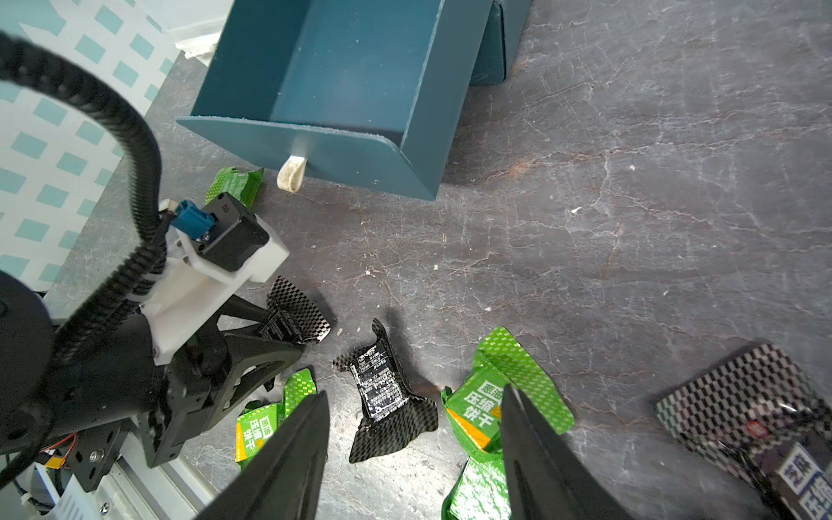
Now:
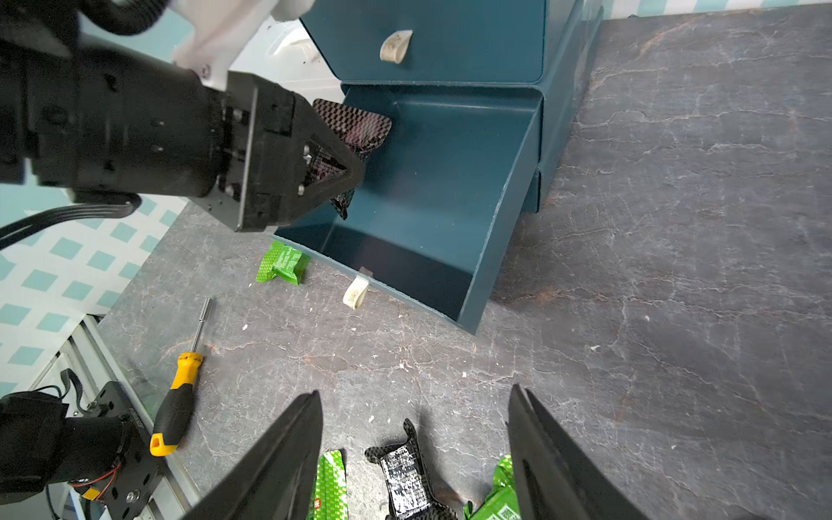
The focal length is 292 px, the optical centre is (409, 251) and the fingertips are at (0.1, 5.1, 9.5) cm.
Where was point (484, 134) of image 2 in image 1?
out of view
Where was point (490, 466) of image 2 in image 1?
[469, 351]
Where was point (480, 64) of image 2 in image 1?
out of view
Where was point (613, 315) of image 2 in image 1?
[595, 172]
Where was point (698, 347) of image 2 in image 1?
[690, 186]
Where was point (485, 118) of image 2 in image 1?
out of view
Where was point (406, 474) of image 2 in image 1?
[378, 373]
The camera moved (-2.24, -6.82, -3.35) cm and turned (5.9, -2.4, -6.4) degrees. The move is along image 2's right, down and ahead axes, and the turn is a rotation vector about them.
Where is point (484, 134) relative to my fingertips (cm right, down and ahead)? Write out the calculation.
In image 1: out of view, so can't triangulate
Depth by eye ~ 27.0 cm
Right of the camera ~ 7.0 cm
Down from the camera ~ -10.2 cm
From the fingertips = (right, down, depth) - fingertips = (7.0, -10.2, 27.0) - (0.1, 5.1, 9.5) = (6.9, -15.3, 17.5) cm
Between the fingers? no
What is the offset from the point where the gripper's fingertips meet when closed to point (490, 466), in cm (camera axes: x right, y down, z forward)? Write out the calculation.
In image 1: (469, 351)
Lens distortion: small, but non-square pixels can throw off triangulation
Depth by eye ~ 24.0 cm
Right of the camera ~ 6.7 cm
Down from the camera ~ 16.5 cm
From the fingertips = (right, down, depth) - fingertips = (6.7, 16.5, 24.0) - (0.1, 5.1, 9.5) = (6.6, 11.4, 14.5) cm
Between the fingers? no
